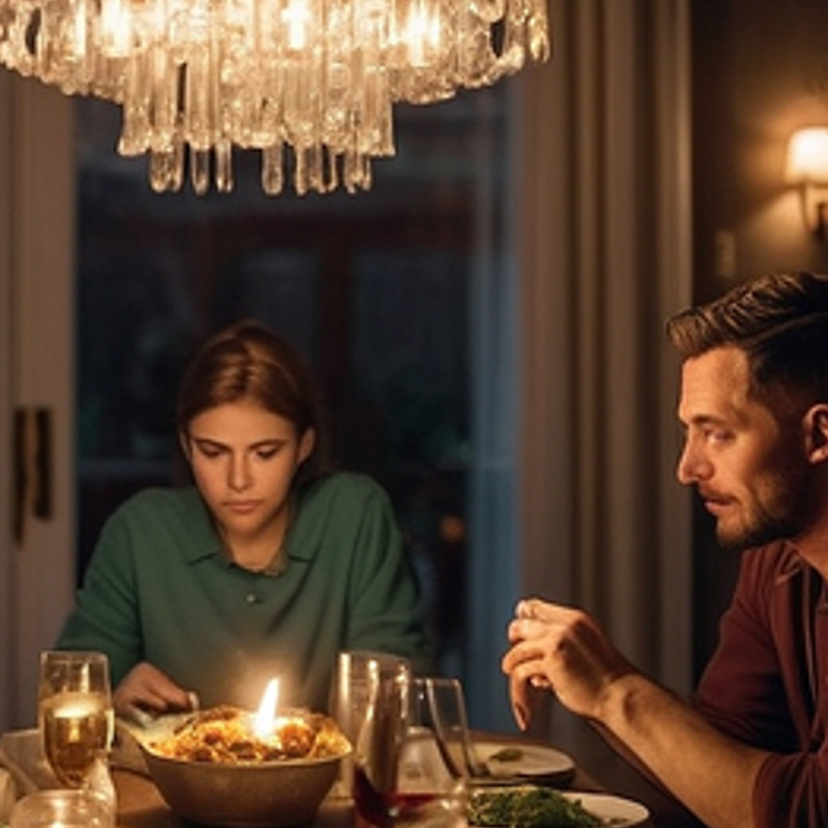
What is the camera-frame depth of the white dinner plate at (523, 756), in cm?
248.8
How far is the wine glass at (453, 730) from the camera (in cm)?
170.6
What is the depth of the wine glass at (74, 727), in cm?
202.9
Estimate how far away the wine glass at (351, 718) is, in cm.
223.0
